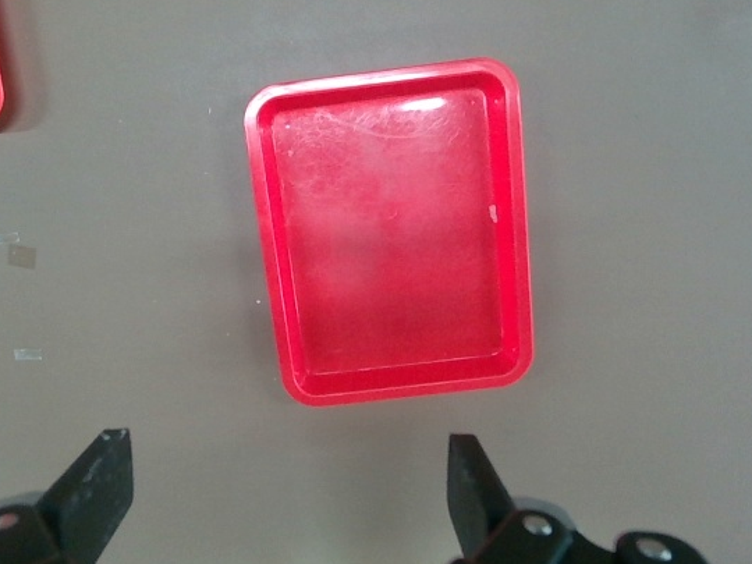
1. From where this photo was taken, how far away is the plain red rectangular tray at (390, 177)?
55.2cm
2. In camera terms, does the TCP go up or down to point at the plain red rectangular tray at (390, 177)?
Up
3. I need to line up with the plain red rectangular tray at (390, 177). How far sideways?
7.6cm to the right
